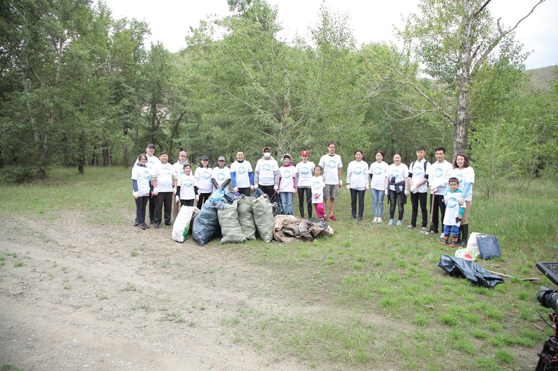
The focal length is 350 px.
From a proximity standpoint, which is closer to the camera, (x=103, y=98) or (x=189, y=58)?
(x=189, y=58)

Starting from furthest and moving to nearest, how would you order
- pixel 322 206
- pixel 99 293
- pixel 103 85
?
pixel 103 85
pixel 322 206
pixel 99 293

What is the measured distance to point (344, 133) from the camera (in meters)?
11.3

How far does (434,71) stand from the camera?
1438 centimetres

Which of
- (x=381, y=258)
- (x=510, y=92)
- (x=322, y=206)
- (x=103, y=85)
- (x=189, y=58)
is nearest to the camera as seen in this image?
(x=381, y=258)

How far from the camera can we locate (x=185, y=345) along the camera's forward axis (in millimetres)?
3498

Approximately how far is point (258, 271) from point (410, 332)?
2.60m

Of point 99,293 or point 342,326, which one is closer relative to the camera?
point 342,326

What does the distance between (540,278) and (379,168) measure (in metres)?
4.22

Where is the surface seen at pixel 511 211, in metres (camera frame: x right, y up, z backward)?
(6.08, -0.67, -9.08)

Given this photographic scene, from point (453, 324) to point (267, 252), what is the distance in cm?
343

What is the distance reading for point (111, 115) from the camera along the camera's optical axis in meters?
23.3

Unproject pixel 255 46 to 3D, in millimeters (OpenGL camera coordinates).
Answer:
(-727, 4291, -10703)

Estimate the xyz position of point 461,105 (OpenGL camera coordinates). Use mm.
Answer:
(5827, 2538, -11047)

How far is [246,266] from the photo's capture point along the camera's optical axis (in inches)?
232

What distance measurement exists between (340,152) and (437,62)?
18.4 feet

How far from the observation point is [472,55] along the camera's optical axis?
1120 cm

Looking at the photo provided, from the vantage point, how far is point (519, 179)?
1855 centimetres

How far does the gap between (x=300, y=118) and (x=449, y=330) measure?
8.13 meters

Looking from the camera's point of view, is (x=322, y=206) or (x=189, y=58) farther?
(x=189, y=58)

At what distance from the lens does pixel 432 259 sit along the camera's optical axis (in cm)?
598

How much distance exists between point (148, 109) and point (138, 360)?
30059 mm

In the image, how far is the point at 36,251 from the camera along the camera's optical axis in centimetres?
639
